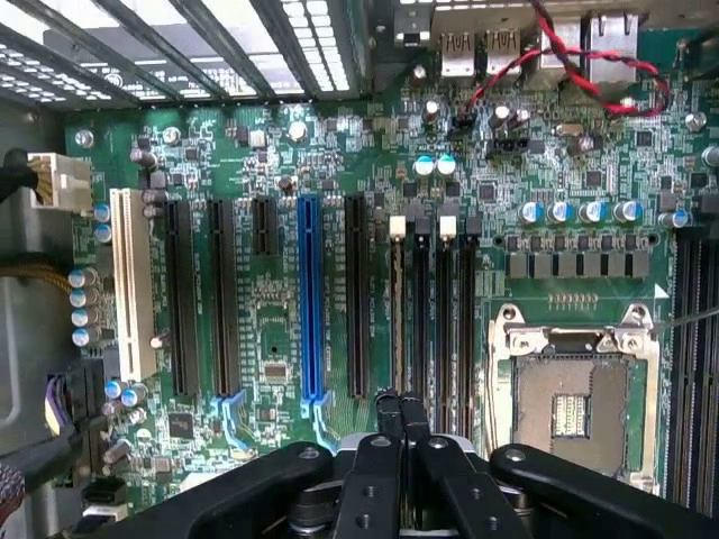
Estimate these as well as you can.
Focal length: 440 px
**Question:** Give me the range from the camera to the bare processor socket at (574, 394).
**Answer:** Looks like 7.8 in.

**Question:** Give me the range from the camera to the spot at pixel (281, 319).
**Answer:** Looks like 8.1 in.

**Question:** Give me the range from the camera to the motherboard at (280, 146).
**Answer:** Looks like 7.8 in.

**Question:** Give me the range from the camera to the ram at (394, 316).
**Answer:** Looks like 7.8 in.

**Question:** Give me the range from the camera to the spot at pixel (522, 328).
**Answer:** Looks like 7.6 in.

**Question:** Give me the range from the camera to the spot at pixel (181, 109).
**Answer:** Looks like 7.8 in.

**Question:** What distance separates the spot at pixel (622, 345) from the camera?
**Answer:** The depth is 7.5 in.

